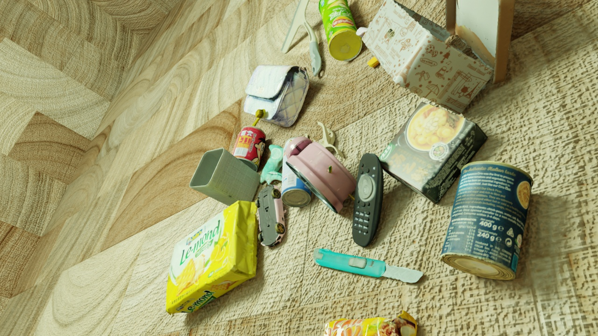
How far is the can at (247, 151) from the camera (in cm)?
97.2
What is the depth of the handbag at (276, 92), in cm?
100.0
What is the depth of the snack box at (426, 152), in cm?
60.5
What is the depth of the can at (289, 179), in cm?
80.0
